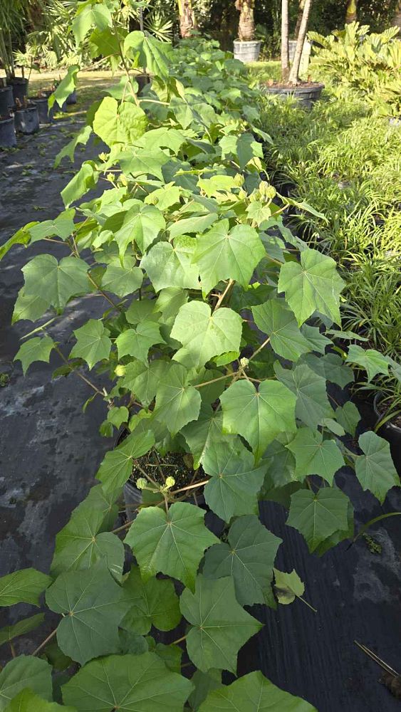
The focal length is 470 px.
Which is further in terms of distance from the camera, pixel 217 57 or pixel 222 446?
pixel 217 57

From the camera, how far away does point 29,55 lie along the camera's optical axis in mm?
11094

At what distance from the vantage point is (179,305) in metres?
1.12

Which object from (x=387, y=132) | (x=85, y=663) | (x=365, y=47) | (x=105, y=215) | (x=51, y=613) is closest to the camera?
(x=85, y=663)

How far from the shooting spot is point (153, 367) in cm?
122

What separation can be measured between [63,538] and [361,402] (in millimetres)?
1500

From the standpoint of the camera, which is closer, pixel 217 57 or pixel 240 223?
pixel 240 223

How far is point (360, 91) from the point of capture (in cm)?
691

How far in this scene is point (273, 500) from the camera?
1.22 metres

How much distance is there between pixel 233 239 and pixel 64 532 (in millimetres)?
702

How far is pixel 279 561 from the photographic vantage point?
1.57m

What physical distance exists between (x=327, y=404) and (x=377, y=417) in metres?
1.03

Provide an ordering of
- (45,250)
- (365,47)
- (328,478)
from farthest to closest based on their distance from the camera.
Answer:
(365,47)
(45,250)
(328,478)

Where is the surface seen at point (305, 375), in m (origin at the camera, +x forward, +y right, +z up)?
(1.09, 0.24, -0.05)

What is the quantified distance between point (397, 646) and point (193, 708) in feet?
2.71

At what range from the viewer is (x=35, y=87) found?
9305 mm

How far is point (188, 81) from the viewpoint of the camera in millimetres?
2959

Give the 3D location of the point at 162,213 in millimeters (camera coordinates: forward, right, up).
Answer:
(1146, -91, 345)

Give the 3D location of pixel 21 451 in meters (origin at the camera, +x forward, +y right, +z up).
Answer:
(1.96, -0.74, -0.40)

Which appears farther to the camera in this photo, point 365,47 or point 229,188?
point 365,47

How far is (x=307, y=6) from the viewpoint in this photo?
5.41 meters

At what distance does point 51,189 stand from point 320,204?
103 inches

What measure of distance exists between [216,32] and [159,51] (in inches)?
582
